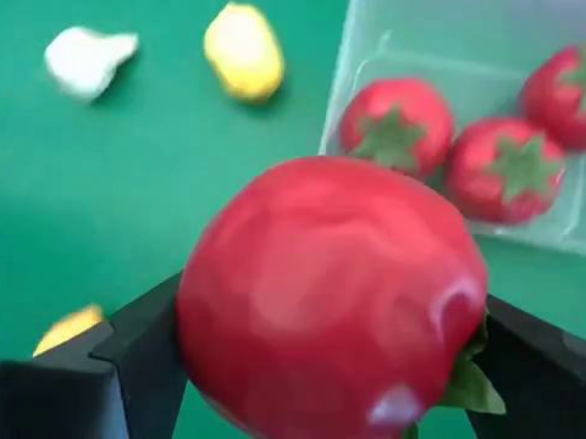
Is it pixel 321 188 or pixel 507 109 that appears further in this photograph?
pixel 507 109

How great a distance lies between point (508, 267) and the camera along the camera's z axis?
0.29 meters

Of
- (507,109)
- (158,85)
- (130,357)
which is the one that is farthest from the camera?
(158,85)

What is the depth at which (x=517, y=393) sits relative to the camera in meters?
0.08

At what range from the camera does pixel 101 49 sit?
295 mm

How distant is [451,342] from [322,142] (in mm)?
244

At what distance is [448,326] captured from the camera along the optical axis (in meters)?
0.07

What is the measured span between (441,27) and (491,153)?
134 millimetres

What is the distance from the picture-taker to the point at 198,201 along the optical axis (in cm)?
31.0

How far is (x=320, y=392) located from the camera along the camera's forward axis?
6.8cm

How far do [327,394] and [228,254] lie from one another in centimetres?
3.1

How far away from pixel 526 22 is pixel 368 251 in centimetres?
32.3

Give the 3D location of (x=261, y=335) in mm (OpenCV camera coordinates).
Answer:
(-5, 20, 68)

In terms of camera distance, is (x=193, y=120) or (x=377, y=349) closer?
(x=377, y=349)

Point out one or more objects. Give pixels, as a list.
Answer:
- clear greenish bin (458,76)

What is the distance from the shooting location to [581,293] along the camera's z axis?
28.3 cm

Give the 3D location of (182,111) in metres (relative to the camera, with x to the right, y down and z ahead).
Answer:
(-0.089, -0.087, 0.318)

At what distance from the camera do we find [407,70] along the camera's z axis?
0.30m
